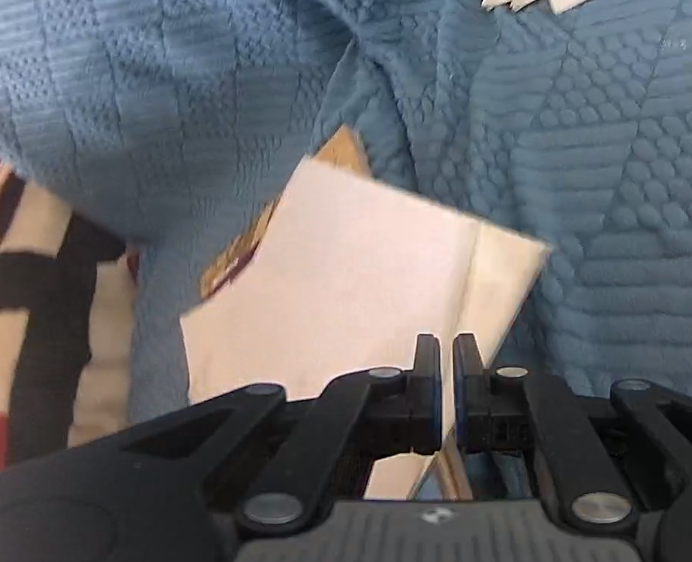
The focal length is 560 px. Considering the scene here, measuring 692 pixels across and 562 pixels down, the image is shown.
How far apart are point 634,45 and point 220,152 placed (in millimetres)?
386

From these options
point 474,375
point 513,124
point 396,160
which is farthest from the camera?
point 396,160

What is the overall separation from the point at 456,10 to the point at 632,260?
232 mm

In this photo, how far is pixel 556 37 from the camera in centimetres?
27.8

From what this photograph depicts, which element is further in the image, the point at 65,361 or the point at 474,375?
the point at 65,361

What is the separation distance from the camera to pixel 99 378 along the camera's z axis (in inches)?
20.42

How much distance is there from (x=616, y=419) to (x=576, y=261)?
0.150 m

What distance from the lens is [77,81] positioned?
46.6 cm

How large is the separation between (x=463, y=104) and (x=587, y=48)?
0.280ft

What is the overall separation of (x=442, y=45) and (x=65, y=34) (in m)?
0.344

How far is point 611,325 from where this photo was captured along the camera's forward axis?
198 millimetres

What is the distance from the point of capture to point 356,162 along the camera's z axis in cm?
34.4

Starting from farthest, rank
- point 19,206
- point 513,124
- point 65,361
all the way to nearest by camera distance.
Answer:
point 19,206 > point 65,361 > point 513,124

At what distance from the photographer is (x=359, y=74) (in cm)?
41.8

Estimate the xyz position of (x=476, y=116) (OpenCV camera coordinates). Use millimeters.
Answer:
(71, -92, 295)

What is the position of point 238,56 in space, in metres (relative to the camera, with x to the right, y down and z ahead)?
(-0.099, -0.192, 0.457)

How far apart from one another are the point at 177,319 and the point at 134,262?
0.155 m

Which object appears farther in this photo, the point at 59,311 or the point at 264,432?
the point at 59,311

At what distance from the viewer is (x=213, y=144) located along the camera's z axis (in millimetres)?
514

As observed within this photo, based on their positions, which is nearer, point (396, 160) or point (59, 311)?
point (396, 160)

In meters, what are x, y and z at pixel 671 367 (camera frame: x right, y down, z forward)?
(0.114, 0.034, 0.173)

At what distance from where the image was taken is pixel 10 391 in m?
0.445

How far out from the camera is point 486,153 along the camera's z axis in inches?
11.05
